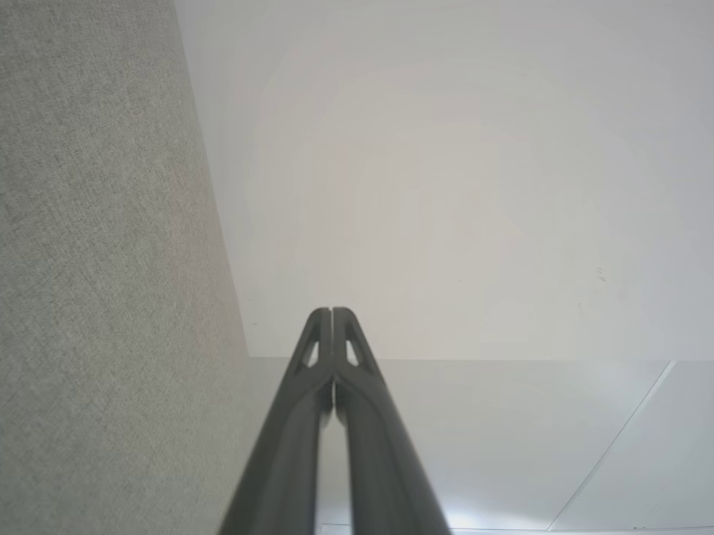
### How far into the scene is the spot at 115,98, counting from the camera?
19.3 cm.

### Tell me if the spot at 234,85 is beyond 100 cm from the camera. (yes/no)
No.

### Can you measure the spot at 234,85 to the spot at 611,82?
48.7 cm.

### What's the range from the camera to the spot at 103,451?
18.7 cm.

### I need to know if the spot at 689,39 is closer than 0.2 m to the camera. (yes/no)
No.

